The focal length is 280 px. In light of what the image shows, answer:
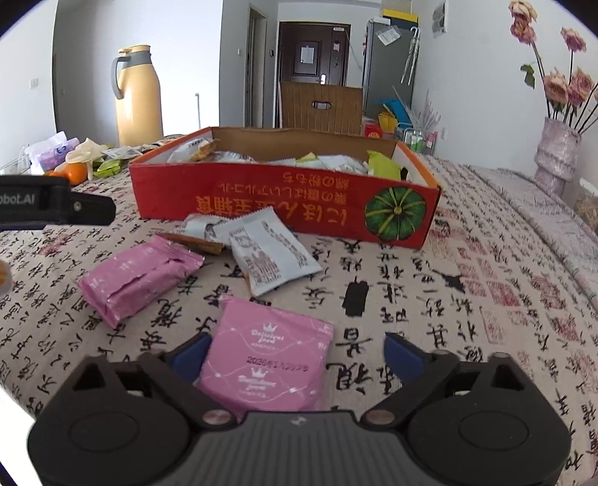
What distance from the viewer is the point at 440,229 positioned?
310 millimetres

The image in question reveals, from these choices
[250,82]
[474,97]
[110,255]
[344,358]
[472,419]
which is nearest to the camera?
[472,419]

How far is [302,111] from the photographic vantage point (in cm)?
110.7

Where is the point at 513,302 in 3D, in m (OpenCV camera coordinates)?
(0.205, 0.031, 0.208)

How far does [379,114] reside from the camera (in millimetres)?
2512

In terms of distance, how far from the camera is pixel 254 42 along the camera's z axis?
9.182 ft

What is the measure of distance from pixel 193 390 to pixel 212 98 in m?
3.011

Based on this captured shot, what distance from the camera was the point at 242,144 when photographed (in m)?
0.436

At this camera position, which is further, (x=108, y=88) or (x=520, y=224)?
(x=108, y=88)

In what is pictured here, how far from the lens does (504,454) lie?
0.035 metres

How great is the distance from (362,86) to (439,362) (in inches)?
126.45

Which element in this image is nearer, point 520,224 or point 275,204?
point 275,204

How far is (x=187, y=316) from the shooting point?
181 millimetres

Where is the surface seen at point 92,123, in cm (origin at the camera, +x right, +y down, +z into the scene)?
(-271.9, -191.8, 250.0)

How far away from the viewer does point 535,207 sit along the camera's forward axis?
0.444m

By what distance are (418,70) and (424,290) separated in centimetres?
302.6

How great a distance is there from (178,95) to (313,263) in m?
3.063

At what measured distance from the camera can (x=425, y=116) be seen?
1963 millimetres

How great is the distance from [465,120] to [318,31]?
12.151 feet

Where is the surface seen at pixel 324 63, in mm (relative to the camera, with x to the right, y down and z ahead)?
(400, -3414, 3655)

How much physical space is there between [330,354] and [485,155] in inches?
55.15

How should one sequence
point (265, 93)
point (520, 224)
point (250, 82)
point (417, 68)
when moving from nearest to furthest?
point (520, 224), point (417, 68), point (250, 82), point (265, 93)

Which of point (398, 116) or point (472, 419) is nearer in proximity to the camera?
point (472, 419)
